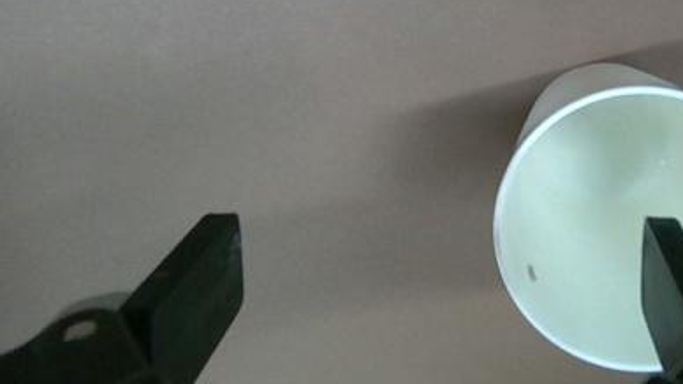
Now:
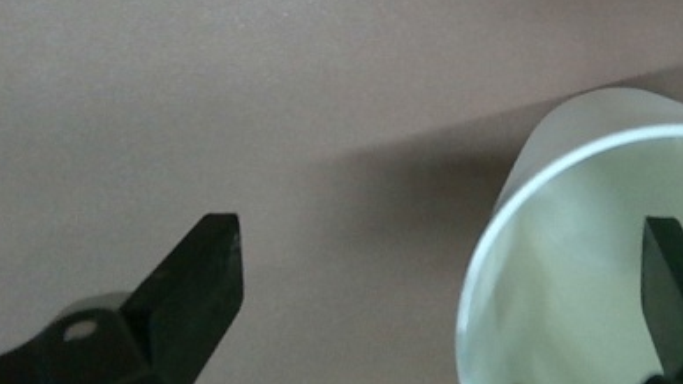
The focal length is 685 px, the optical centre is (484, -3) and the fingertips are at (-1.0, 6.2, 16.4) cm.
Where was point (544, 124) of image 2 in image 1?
[549, 89]
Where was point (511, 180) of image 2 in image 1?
[528, 128]
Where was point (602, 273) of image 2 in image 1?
[591, 204]
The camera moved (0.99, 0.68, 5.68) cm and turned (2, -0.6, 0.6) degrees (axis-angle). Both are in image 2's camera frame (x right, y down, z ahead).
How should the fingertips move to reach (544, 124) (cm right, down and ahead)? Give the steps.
Same point in image 1: (549, 89)
Lens distortion: small, but the point shifts too little to triangulate reliably
Depth ≈ 18.4 cm
Right of the camera = (x − centre x) × depth ÷ focal length = (544 − 484) × 18.4 ÷ 685 = 1.6 cm
Down from the camera = (y − centre y) × depth ÷ focal length = (124 − (-3)) × 18.4 ÷ 685 = 3.4 cm
From the fingertips = (right, down, depth) − fingertips = (1.6, 3.4, 18.4) − (-1.0, 6.2, 16.4) = (2.6, -2.8, 2.0) cm
If I closed now, would that point be between the fingertips? no
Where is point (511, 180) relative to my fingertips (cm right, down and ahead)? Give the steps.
Same point in image 1: (528, 128)
Lens distortion: small
Without the rotation = (528, 128) rotated by (-2, 0.6, -0.6) degrees = (537, 153)
Shift in y = 153 − 180 = -27 px
Pixels from centre = 153 − (-3) = 156 px
Depth = (focal length × move down − pixels from centre × move ahead) ÷ shift = (685 × 0.68 − 156 × 5.68) ÷ (-27) = (465.8 − 886.08) ÷ (-27) = -420.28 ÷ (-27) = 15.6 cm
Right of the camera = (x − centre x) × depth ÷ focal length = (511 − 484) × 15.6 ÷ 685 = 0.6 cm
Down from the camera = (y − centre y) × depth ÷ focal length = (180 − (-3)) × 15.6 ÷ 685 = 4.2 cm
From the fingertips = (right, down, depth) − fingertips = (0.6, 4.2, 15.6) − (-1.0, 6.2, 16.4) = (1.6, -2.0, -0.8) cm
If I closed now, would that point be between the fingertips? no
